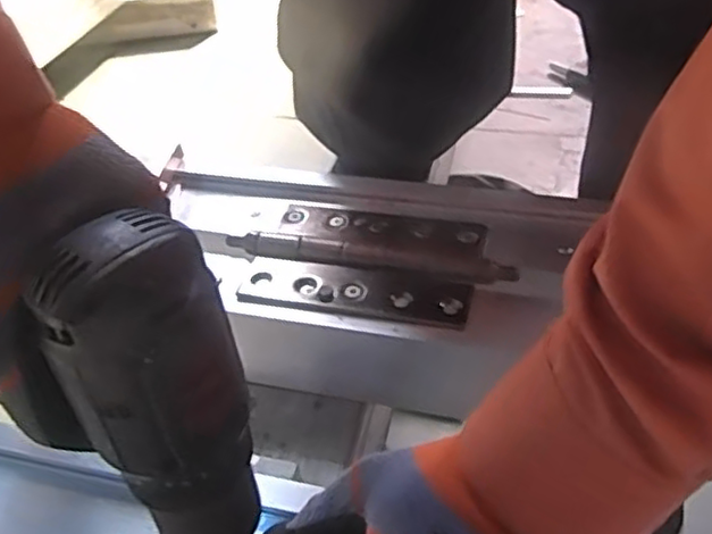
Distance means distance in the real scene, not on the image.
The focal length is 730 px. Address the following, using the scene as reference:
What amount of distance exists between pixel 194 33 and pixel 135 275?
2.128m

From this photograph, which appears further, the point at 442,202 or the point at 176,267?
the point at 442,202

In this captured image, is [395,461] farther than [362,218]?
No

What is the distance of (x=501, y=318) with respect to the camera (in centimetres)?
56.6

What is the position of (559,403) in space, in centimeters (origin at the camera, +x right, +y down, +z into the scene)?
(7.0, 4.7, 24.9)

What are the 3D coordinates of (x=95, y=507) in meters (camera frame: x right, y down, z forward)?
(-0.133, 0.123, 0.377)

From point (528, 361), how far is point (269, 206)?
0.989 feet

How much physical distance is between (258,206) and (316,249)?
0.248 ft

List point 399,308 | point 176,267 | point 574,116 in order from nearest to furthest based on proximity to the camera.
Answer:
point 176,267 < point 399,308 < point 574,116

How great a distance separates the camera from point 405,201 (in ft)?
1.727

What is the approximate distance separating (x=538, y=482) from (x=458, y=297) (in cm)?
20.1

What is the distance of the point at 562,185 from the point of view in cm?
155.4

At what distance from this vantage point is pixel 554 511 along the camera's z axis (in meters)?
0.261

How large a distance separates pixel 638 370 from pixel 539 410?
49mm

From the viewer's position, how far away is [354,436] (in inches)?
18.09

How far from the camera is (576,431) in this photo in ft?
0.802

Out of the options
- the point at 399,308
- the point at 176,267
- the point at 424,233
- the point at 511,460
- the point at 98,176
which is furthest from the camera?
the point at 424,233

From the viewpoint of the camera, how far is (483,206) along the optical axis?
0.509 meters

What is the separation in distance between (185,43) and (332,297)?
1869 mm

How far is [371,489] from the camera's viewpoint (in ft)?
0.993

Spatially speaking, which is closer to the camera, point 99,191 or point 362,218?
point 99,191

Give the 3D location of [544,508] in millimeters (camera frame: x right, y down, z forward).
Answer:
(68, 86, 262)

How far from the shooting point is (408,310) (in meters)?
0.451
